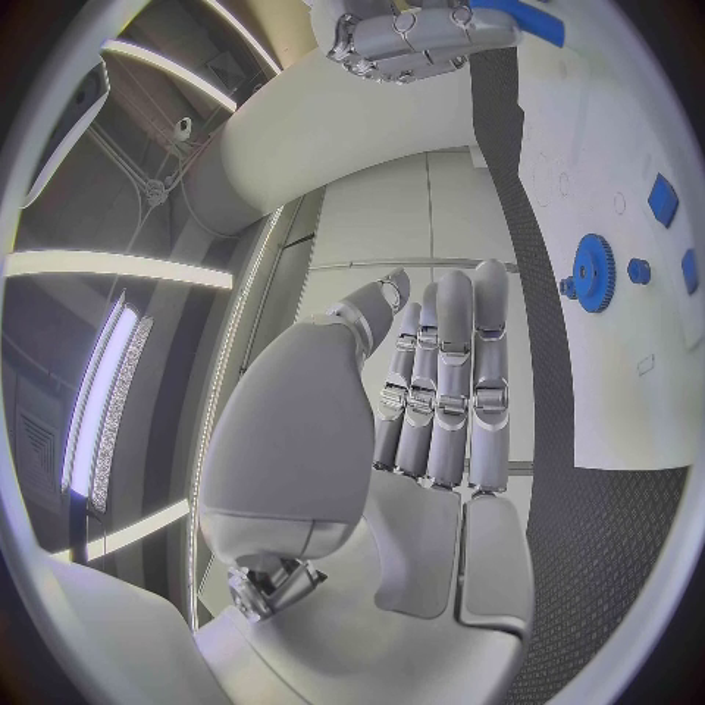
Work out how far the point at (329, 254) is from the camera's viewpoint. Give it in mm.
approx. 1100 mm
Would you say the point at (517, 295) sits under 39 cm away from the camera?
no
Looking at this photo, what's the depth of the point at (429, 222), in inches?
approx. 37.2 in
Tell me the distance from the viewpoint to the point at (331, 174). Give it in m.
approx. 0.970 m
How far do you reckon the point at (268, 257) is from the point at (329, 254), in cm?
approx. 63.6 cm
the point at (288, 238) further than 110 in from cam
no
